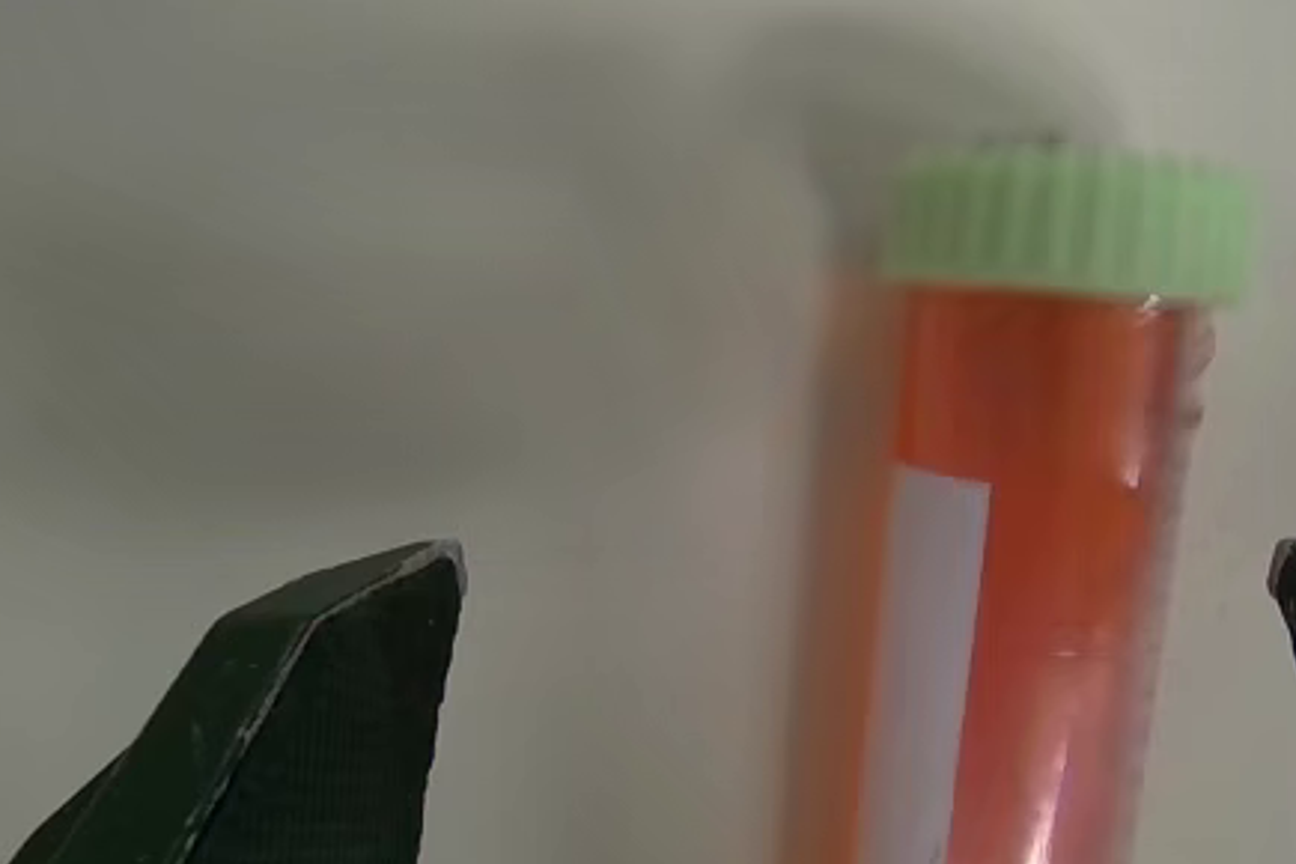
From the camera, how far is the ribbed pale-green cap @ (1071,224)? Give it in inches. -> 4.2
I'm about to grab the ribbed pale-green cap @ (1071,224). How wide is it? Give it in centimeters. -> 1.3
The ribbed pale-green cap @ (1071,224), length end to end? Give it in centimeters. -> 3.5
